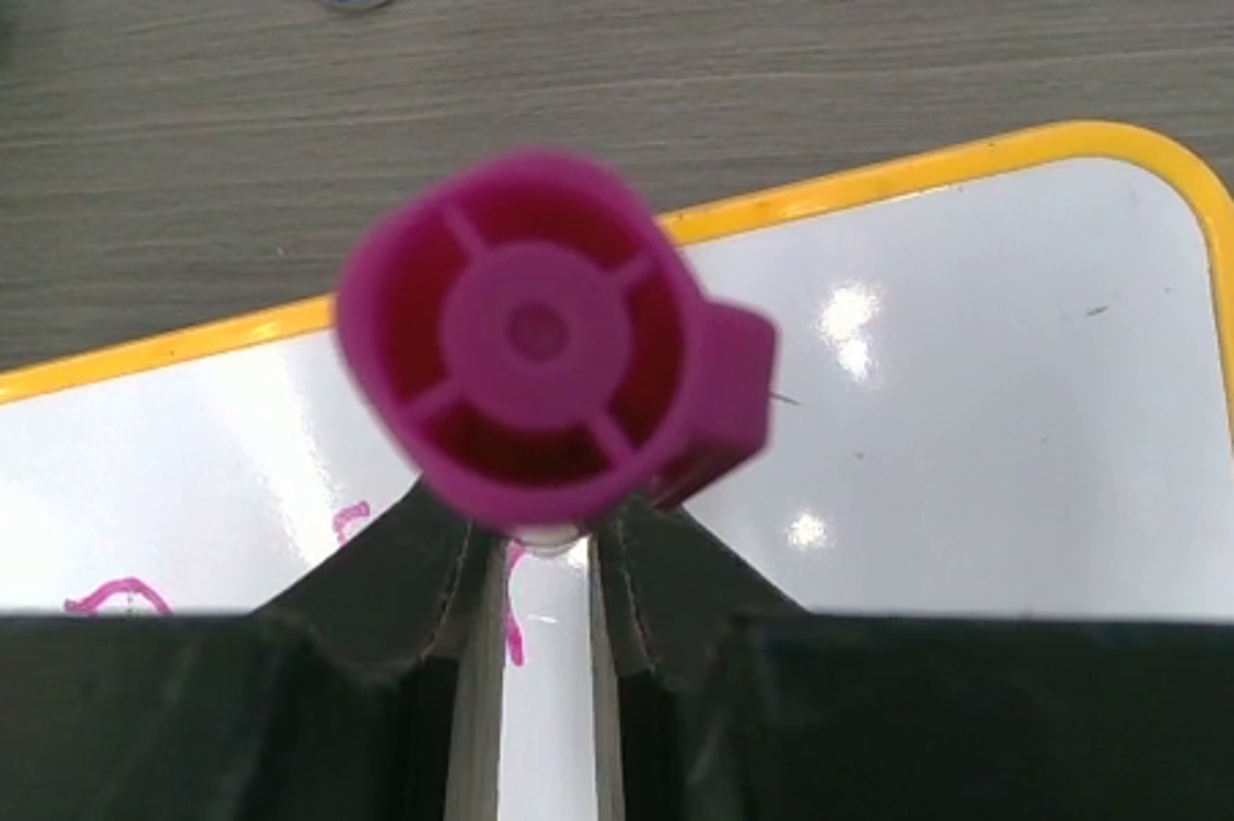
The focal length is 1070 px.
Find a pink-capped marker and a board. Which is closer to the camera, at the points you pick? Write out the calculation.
Pink-capped marker: pixel (531, 338), depth ≈ 7.1 cm
Board: pixel (1020, 425), depth ≈ 17.8 cm
Compare the depths: 7.1 < 17.8
Answer: pink-capped marker
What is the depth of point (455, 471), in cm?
6.9
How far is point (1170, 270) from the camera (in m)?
0.171
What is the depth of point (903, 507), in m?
0.184
